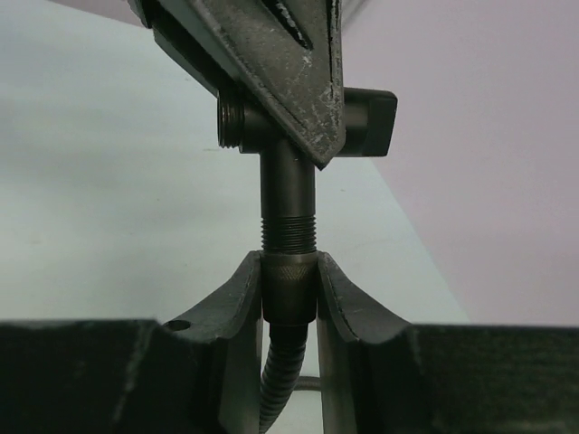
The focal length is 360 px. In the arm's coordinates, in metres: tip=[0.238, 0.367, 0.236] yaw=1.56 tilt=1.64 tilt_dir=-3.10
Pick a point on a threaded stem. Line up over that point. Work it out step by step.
Threaded stem: pixel (289, 230)
Going straight down, the gripper lands at: (142, 398)
Offset right in the picture ≈ -0.017 m (measured in the arm's xy plane; from this camera angle, the point appears right of the landing spot)
Offset up in the picture ≈ -0.010 m (measured in the arm's xy plane; from this camera angle, the point appears above the landing spot)
Picture right, in the arm's axes = (cos(yaw), sin(yaw)) = (cos(1.56), sin(1.56)) = (0.011, 1.000)
Picture up, in the arm's axes = (-sin(yaw), cos(yaw)) = (-1.000, 0.011)
Move = offset right × picture right + offset up × picture up = -0.017 × (0.011, 1.000) + (-0.010) × (-1.000, 0.011) = (0.010, -0.017) m
New position = tip + move = (0.238, 0.367) + (0.010, -0.017) = (0.248, 0.350) m
Length of the move = √(0.010² + (-0.017)²) = 0.01972 m
Already lined up (within 0.02 m)? 0.01972 < 0.02, so yes
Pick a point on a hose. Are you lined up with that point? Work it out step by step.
Hose: pixel (276, 375)
Going straight down, the gripper lands at: (142, 398)
Offset right in the picture ≈ 0.002 m
Offset up in the picture ≈ -0.043 m (measured in the arm's xy plane; from this camera angle, the point appears above the landing spot)
Picture right, in the arm's axes = (cos(yaw), sin(yaw)) = (cos(1.56), sin(1.56)) = (0.011, 1.000)
Picture up, in the arm's axes = (-sin(yaw), cos(yaw)) = (-1.000, 0.011)
Move = offset right × picture right + offset up × picture up = 0.002 × (0.011, 1.000) + (-0.043) × (-1.000, 0.011) = (0.043, 0.002) m
New position = tip + move = (0.238, 0.367) + (0.043, 0.002) = (0.281, 0.369) m
Length of the move = √(0.043² + 0.002²) = 0.043 m
Lined up (within 0.02 m)? 0.043 ≥ 0.02, so no
